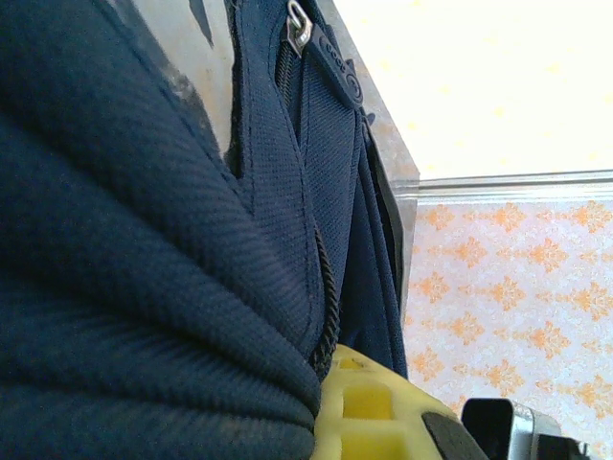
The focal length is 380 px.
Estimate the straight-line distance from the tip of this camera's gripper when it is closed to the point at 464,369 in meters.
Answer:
0.65

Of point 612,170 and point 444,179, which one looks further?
point 444,179

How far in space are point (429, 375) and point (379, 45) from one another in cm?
54.4

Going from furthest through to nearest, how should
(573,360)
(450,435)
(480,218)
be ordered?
(480,218), (573,360), (450,435)

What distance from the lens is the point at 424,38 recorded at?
0.44 meters

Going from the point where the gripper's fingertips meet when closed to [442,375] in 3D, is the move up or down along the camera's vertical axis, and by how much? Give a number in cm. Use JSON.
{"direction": "down", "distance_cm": 21.8}

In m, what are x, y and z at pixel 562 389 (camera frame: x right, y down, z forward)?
(0.396, 0.241, 0.566)

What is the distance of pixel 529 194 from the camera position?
675 mm

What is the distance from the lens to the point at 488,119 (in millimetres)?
558

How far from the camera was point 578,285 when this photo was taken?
603mm

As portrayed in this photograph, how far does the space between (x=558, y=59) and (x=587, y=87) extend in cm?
6.8

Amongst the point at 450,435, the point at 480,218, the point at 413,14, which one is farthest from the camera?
the point at 480,218

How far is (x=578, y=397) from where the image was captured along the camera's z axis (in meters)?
0.55

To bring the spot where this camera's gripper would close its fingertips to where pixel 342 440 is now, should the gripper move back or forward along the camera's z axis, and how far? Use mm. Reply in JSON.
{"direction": "back", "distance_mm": 35}

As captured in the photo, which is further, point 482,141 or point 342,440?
point 482,141

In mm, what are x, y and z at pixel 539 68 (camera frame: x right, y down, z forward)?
(287, -196, 450)

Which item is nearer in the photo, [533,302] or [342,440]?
[342,440]

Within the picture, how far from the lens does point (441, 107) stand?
553 millimetres

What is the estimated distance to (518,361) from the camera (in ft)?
1.99

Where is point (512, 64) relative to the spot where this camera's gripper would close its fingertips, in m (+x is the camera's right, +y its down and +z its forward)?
(0.255, -0.237, 0.359)

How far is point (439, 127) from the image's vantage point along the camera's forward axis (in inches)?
23.59

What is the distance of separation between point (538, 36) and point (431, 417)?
1.605ft

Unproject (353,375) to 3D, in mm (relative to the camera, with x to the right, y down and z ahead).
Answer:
(10, 29, 76)

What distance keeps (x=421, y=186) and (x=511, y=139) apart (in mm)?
208

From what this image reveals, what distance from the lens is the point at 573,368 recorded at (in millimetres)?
569

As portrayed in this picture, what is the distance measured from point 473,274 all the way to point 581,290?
163mm

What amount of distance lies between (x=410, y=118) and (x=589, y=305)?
1.335 ft
